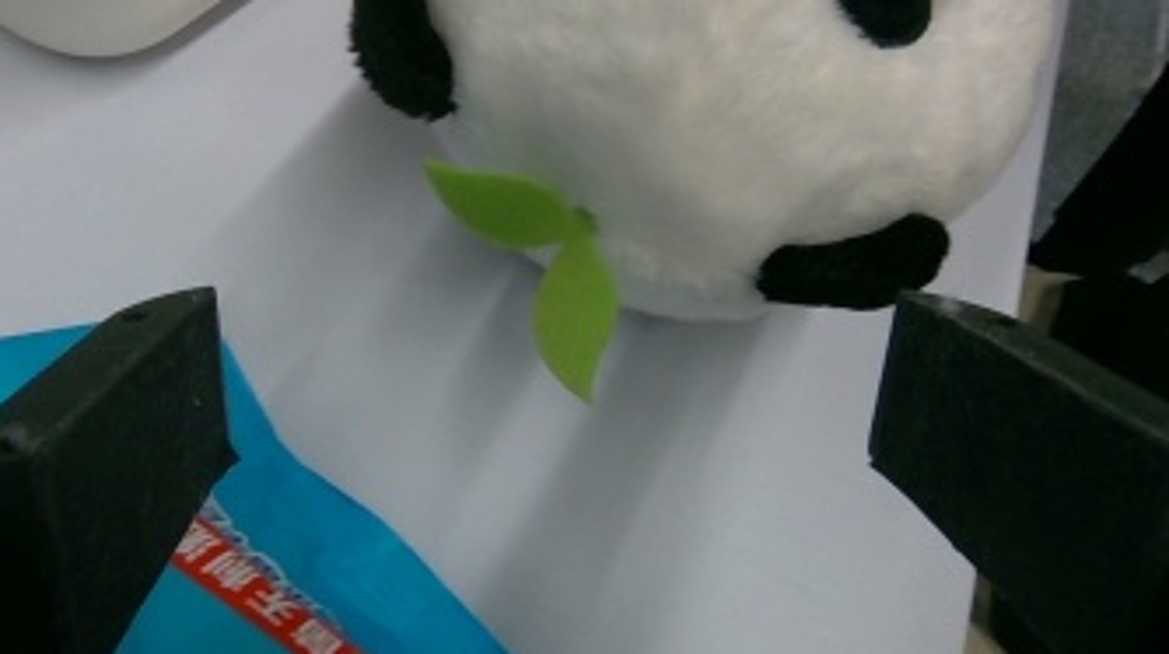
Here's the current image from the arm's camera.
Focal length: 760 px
Query: Were this image turned on its side clockwise, would the blue packet at 299,603 be shown below or above the plush?
Result: above
Query: Which way would a fan aimed from the green leaf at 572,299 at the blue packet at 299,603 push the air, right or left as seen by the camera?
Result: left
